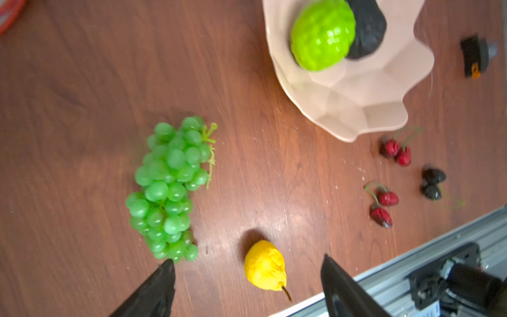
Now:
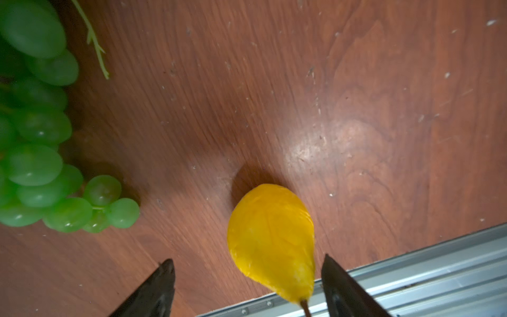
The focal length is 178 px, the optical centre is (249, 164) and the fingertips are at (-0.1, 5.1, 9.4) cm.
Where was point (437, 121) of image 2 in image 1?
[328, 218]
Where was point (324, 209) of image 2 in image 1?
[286, 258]
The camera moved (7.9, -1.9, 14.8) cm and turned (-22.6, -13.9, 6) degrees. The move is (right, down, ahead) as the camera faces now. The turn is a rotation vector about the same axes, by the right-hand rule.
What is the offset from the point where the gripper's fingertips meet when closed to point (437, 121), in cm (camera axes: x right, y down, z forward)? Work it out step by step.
In image 1: (328, 218)
Lens distortion: small
With the camera's turn undone = (328, 218) rotated by (22.6, 13.9, -6) degrees = (386, 137)
Shift in x = 386 - 437 = -51 px
Pixels from centre = 386 - 249 = 137 px
Depth = (focal length · move right - pixels from centre · move ahead) / shift = (178 · 7.9 - 137 · 14.8) / (-51) = (1406.2 - 2027.6) / (-51) = -621.4 / (-51) = 12.2 cm
Right of the camera = (x - centre x) · depth / focal length = (437 - 249) · 12.2 / 178 = 12.9 cm
Down from the camera = (y - centre y) · depth / focal length = (121 - 164) · 12.2 / 178 = -2.9 cm
From the fingertips = (right, down, depth) - fingertips = (12.9, -2.9, 12.2) - (-0.1, 5.1, 9.4) = (13.0, -8.0, 2.8) cm
Would the fingertips close on that exact spot? no
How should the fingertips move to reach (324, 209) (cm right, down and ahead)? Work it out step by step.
In image 1: (286, 258)
Lens distortion: small, but non-square pixels can throw off triangulation
Estimated depth ≈ 14.3 cm
Right of the camera ≈ 6.0 cm
Down from the camera ≈ 3.4 cm
From the fingertips = (right, down, depth) - fingertips = (6.0, 3.4, 14.3) - (-0.1, 5.1, 9.4) = (6.1, -1.7, 4.9) cm
Would the fingertips close on that exact spot? no
